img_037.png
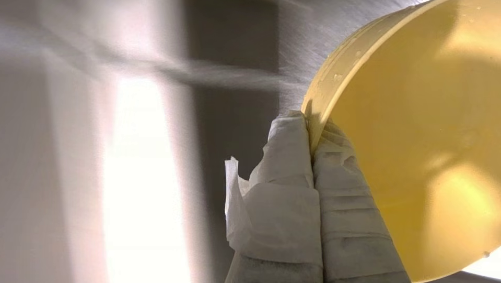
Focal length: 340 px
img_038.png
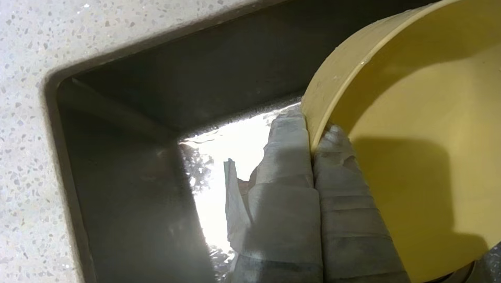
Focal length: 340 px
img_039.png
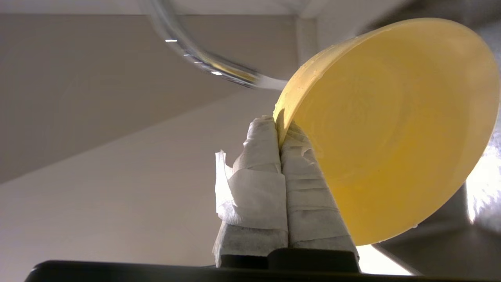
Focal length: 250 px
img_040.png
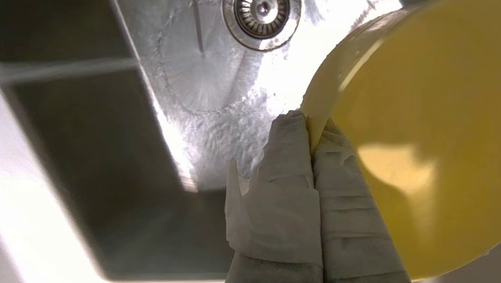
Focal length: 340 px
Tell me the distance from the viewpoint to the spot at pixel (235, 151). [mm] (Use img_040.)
The camera sees the spot at pixel (235, 151) at a depth of 579 mm.
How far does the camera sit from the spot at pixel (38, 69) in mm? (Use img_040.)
The distance from the camera to the spot at pixel (38, 69) is 443 mm.
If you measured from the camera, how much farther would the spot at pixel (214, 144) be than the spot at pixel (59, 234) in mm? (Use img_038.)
Relative to the camera, the spot at pixel (214, 144) is deeper than the spot at pixel (59, 234) by 229 mm.
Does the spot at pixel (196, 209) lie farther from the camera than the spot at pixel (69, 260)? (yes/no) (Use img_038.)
Yes.
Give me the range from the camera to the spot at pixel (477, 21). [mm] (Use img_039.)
The distance between the camera and the spot at pixel (477, 21) comes out to 408 mm.
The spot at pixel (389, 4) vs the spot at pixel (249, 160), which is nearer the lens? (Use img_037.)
In the depth comparison of the spot at pixel (389, 4) and the spot at pixel (249, 160), the closer one is the spot at pixel (389, 4).
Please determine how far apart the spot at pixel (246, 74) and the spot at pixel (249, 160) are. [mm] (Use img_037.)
The distance separating the spot at pixel (246, 74) and the spot at pixel (249, 160) is roughly 119 mm.
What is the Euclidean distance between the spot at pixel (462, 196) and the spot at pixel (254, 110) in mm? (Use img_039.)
The distance separating the spot at pixel (462, 196) and the spot at pixel (254, 110) is roughly 465 mm.
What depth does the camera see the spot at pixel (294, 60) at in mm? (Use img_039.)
The estimated depth of the spot at pixel (294, 60) from the camera is 671 mm.
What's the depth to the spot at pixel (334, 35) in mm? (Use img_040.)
The spot at pixel (334, 35) sits 465 mm from the camera.
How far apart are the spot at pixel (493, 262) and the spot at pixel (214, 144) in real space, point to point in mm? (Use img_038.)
The spot at pixel (493, 262) and the spot at pixel (214, 144) are 379 mm apart.
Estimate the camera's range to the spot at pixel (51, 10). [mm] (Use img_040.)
Seen from the camera, the spot at pixel (51, 10) lies at a depth of 465 mm.
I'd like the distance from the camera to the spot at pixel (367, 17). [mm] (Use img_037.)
From the lens, the spot at pixel (367, 17) is about 422 mm away.
